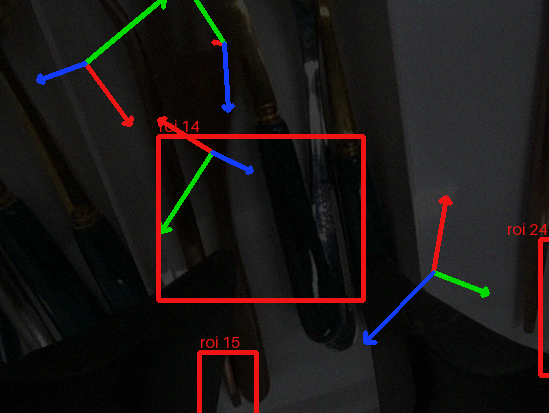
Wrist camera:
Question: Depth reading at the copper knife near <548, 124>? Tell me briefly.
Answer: It's 17.0cm away.

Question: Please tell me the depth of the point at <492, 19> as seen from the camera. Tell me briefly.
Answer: I'd estimate 15.7cm.

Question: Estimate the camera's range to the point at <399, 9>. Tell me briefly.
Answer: I'd say 15.1cm.

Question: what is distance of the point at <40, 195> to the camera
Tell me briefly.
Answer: Approximately 15.0cm.

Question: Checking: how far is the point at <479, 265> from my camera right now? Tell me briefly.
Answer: 19.4cm or so.

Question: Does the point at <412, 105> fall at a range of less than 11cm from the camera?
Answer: no

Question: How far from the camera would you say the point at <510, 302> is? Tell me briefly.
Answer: I'd say 20.3cm.

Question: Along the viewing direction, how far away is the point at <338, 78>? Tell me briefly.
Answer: 14.5cm.

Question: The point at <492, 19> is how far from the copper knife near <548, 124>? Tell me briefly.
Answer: Roughly 4.4cm.

